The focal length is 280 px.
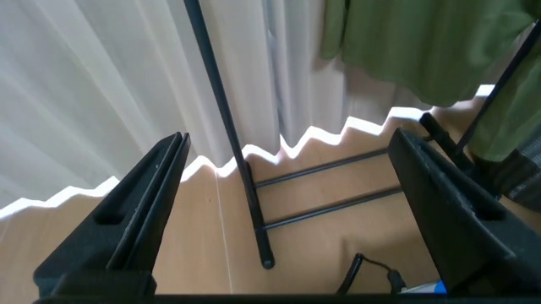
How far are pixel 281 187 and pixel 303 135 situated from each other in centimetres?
22.6

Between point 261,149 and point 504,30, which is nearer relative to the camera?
point 504,30

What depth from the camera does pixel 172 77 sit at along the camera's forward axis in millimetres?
736

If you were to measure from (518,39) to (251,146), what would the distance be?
79.3cm

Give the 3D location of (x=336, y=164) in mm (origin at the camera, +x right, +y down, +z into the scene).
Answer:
(260, 53, 1067)

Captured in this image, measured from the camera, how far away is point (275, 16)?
2.222ft

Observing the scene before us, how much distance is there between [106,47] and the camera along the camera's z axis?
0.625 meters

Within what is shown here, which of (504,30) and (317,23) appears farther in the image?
(317,23)

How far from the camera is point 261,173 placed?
3.545ft

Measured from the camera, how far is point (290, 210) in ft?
3.259

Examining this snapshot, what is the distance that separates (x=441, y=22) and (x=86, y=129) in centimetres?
93.1

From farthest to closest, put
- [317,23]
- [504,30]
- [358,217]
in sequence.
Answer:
[358,217]
[317,23]
[504,30]

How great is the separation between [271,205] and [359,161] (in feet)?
1.253

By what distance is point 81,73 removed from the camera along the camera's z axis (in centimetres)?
66.8

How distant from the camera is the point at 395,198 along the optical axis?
0.963 meters

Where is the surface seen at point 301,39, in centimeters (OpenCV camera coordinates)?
(8.7, -30.2, 74.1)

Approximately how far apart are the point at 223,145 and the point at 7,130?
1.961 ft

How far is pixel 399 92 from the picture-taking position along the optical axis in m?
0.977

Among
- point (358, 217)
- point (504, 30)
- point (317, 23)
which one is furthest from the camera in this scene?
point (358, 217)

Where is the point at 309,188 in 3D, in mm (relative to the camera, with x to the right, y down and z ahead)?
(152, 143, 1029)

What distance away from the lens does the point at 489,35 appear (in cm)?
49.7

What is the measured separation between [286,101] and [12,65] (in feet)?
2.292

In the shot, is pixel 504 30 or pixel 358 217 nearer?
pixel 504 30
